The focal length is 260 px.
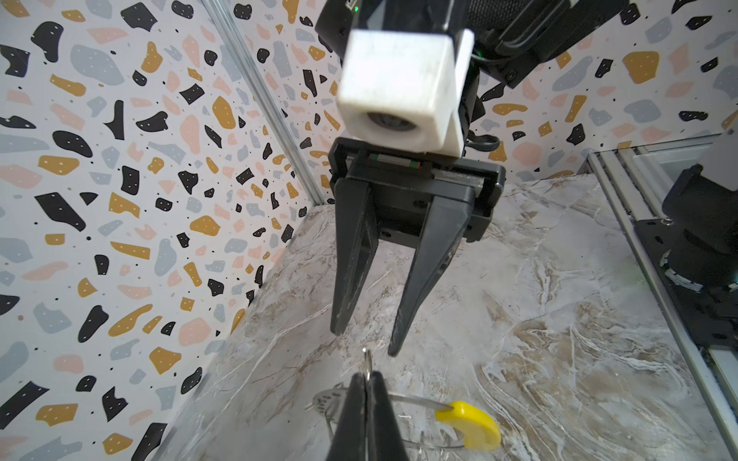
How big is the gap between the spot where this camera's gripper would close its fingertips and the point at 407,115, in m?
0.089

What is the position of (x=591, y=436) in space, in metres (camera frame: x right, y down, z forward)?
(0.248, 0.196, 0.279)

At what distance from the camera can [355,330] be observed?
470 mm

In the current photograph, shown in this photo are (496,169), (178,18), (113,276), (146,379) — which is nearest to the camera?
(496,169)

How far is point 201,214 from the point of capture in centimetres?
55.4

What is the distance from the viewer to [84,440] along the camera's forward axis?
38.4 centimetres

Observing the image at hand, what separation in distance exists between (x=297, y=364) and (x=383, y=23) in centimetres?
48.9

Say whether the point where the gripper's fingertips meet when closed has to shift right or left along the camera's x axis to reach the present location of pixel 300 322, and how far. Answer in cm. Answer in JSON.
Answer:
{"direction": "left", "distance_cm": 12.8}

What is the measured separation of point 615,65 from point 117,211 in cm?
90.9

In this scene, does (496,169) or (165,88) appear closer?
(496,169)

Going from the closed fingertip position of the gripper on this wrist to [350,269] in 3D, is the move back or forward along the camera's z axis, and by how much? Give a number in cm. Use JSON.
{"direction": "forward", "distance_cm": 4.4}

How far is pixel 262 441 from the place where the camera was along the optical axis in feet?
1.288

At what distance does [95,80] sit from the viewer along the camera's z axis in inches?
16.15

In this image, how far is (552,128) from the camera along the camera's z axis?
563 mm

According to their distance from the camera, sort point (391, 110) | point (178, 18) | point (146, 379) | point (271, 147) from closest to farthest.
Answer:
point (391, 110) → point (146, 379) → point (178, 18) → point (271, 147)

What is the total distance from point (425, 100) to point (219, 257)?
2.047 feet

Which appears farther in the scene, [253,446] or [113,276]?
[113,276]

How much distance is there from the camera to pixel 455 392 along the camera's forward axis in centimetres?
35.1

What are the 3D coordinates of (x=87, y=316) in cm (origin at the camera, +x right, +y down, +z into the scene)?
(-42.4, 10.4, 39.4)

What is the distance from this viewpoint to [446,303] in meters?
0.445

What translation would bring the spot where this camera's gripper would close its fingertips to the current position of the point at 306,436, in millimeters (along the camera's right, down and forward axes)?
(-83, 214, 283)

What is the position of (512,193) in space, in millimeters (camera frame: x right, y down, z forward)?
(331, -104, 573)

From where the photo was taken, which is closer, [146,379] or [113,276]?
[113,276]

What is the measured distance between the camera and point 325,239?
696mm

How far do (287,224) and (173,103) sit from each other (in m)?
0.370

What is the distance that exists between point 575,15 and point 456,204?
0.397 ft
